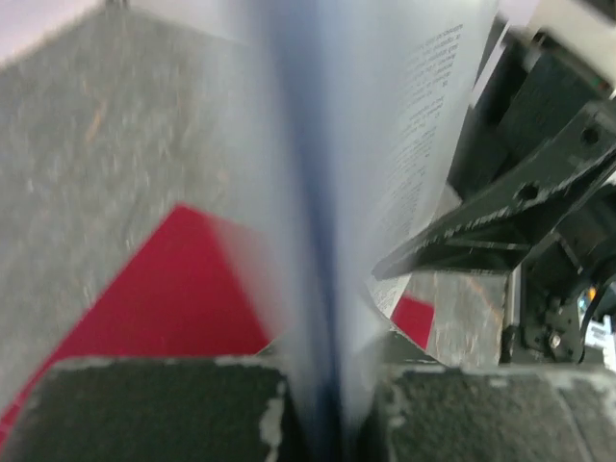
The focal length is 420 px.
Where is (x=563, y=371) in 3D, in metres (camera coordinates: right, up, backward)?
(0.020, -0.011, -0.031)

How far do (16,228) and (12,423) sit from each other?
19.3cm

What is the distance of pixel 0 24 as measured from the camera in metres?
0.592

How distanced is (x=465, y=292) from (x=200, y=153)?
0.369m

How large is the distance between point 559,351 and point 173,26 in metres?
0.731

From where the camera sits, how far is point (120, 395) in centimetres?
3.3

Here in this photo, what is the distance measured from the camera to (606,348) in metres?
0.450

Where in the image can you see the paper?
[320, 192]

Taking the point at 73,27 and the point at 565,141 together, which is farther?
the point at 73,27

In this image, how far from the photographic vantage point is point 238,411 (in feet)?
0.104

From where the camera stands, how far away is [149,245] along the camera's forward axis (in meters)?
0.455

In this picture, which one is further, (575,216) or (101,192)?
(101,192)

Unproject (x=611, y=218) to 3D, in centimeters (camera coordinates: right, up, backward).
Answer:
(29.3, 1.3, -37.2)

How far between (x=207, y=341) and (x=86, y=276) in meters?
0.137

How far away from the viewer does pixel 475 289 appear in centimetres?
47.8

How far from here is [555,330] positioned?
44.5 centimetres

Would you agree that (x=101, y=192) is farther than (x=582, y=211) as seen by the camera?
Yes

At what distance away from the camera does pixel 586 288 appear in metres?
0.448
